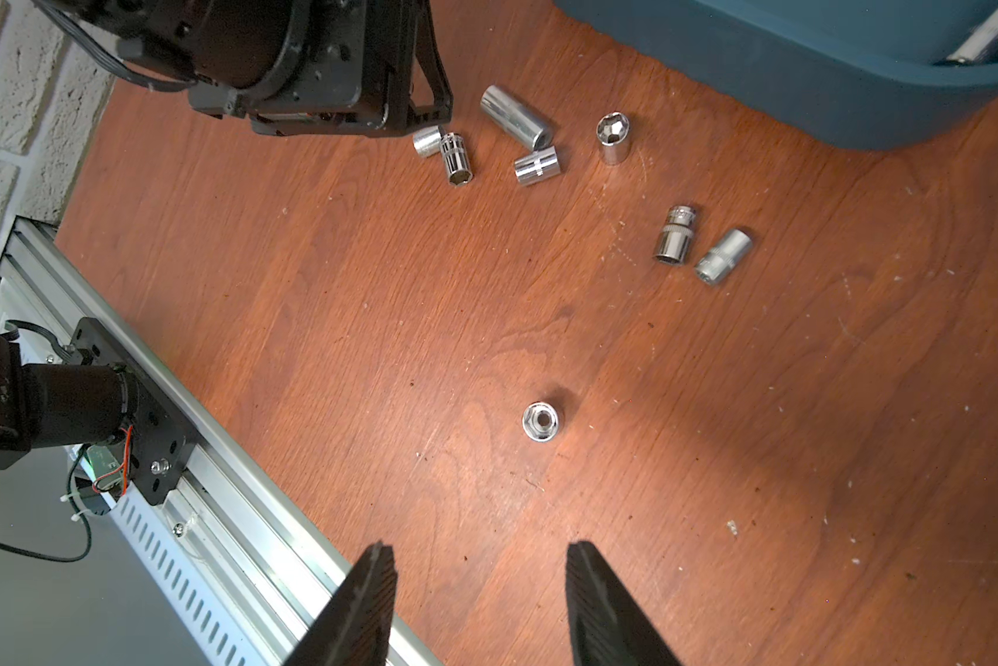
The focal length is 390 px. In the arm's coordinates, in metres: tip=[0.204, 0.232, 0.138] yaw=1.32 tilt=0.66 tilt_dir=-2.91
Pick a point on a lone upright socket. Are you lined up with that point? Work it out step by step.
Lone upright socket: at (540, 420)
Spot straight below the gripper: (568, 471)
Error right in the picture ≈ -0.013 m
Error up in the picture ≈ 0.026 m
Picture right, in the arm's axes = (cos(yaw), sin(yaw)) = (cos(1.32), sin(1.32)) = (0.248, 0.969)
Picture up, in the arm's axes = (-sin(yaw), cos(yaw)) = (-0.969, 0.248)
Move = error right × picture right + error up × picture up = -0.013 × (0.248, 0.969) + 0.026 × (-0.969, 0.248) = (-0.028, -0.006) m
Target = tip + move = (0.204, 0.232) + (-0.028, -0.006) = (0.176, 0.226) m
Distance to move = √((-0.028)² + (-0.006)²) = 0.029 m
Lined up (within 0.02 m)? 0.029 ≥ 0.02, so no
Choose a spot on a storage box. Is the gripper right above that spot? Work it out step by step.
Storage box: at (790, 71)
Spot straight below the gripper: (568, 471)
Error right in the picture ≈ 0.097 m
Error up in the picture ≈ 0.157 m
Picture right, in the arm's axes = (cos(yaw), sin(yaw)) = (cos(1.32), sin(1.32)) = (0.248, 0.969)
Picture up, in the arm's axes = (-sin(yaw), cos(yaw)) = (-0.969, 0.248)
Move = error right × picture right + error up × picture up = 0.097 × (0.248, 0.969) + 0.157 × (-0.969, 0.248) = (-0.128, 0.133) m
Target = tip + move = (0.204, 0.232) + (-0.128, 0.133) = (0.076, 0.365) m
Distance to move = √((-0.128)² + 0.133²) = 0.185 m
Lined up (within 0.02 m)? 0.185 ≥ 0.02, so no
